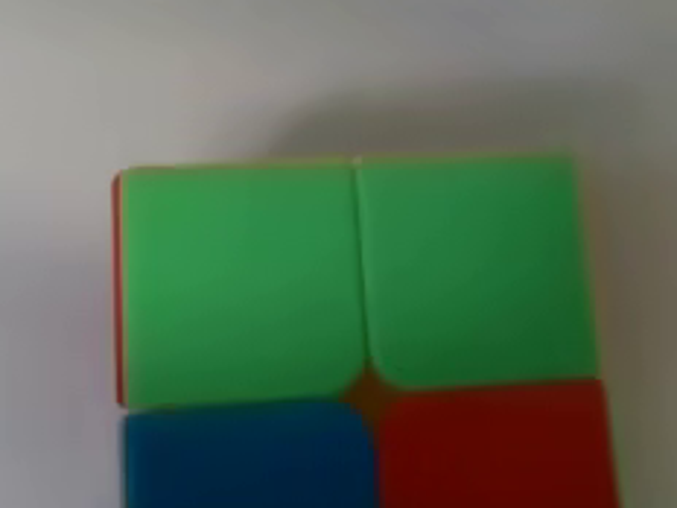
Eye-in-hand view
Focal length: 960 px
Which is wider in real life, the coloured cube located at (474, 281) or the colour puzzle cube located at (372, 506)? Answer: colour puzzle cube
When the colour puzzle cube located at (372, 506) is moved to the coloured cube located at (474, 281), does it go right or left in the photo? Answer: right
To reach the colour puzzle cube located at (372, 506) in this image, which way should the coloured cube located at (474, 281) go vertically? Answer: down
